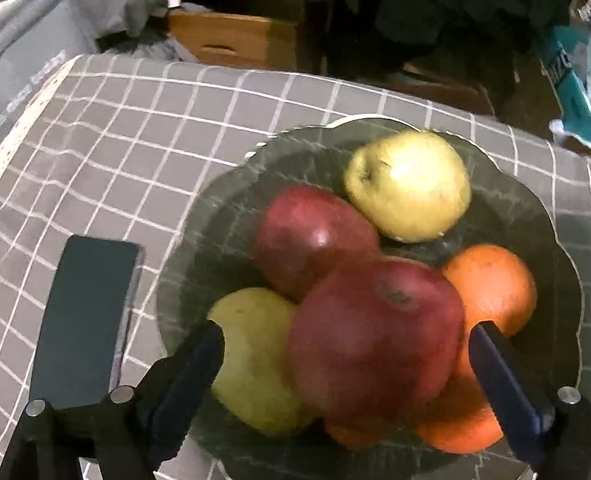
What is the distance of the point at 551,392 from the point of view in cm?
6.1

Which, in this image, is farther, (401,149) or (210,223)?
(210,223)

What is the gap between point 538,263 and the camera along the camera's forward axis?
0.579 ft

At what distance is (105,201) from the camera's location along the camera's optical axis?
254 millimetres

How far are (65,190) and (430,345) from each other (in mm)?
300

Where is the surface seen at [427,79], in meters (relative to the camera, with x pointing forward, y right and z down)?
(0.668, 0.287, -0.361)

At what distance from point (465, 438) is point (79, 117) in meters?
0.40

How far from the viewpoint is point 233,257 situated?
203 mm

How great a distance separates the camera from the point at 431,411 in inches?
5.56

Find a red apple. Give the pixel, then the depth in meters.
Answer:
(375,333), 0.108 meters

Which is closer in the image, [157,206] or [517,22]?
[157,206]

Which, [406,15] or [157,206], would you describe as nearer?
[157,206]

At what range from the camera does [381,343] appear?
4.20 inches

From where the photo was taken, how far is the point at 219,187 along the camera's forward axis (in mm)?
202

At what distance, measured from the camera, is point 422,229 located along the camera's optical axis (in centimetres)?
18.1

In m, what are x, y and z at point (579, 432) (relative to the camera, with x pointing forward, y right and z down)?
(0.045, 0.058, 0.043)

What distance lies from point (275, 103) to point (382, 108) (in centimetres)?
8.9

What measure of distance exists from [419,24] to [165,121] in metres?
0.34
